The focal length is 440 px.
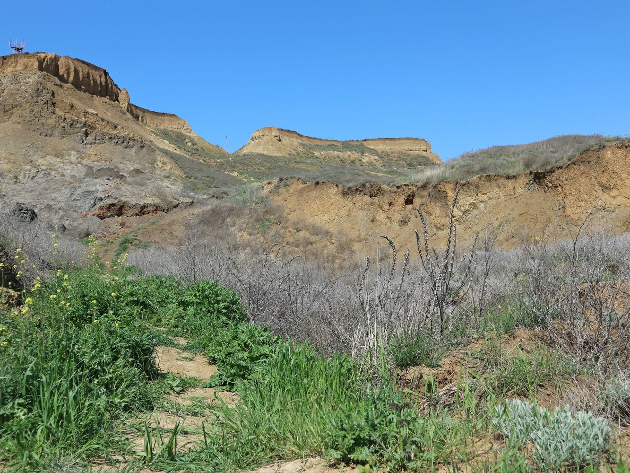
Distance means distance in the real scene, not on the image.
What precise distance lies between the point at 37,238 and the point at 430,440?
37.7 ft

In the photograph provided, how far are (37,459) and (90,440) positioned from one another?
35 centimetres

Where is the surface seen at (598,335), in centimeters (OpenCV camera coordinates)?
(246, 86, 390)

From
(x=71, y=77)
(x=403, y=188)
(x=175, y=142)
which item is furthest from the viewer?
(x=175, y=142)

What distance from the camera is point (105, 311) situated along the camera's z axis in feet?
18.6

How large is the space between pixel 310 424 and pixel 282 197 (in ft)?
65.4

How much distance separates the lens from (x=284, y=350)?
405 cm

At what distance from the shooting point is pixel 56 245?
295 inches

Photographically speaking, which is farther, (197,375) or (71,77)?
(71,77)

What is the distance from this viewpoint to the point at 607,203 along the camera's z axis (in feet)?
49.3

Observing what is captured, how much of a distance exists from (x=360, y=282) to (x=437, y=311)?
90cm

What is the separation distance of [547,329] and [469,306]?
0.96 metres

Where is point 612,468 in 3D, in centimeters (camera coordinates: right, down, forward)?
(151, 118, 228)

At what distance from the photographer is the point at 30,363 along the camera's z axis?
124 inches

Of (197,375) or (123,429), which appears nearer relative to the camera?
(123,429)

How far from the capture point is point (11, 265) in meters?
6.70

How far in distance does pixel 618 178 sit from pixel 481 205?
439 centimetres

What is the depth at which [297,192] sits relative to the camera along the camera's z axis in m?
22.2

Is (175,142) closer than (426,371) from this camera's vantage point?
No

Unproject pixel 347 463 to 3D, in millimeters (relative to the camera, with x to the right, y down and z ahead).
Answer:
(202, 1410, 2757)

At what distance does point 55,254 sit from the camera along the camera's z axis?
10.6m

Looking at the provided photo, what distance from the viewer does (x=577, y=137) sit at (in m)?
21.2

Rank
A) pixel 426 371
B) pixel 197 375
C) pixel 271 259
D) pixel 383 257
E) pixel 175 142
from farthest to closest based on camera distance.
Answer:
pixel 175 142
pixel 383 257
pixel 271 259
pixel 197 375
pixel 426 371
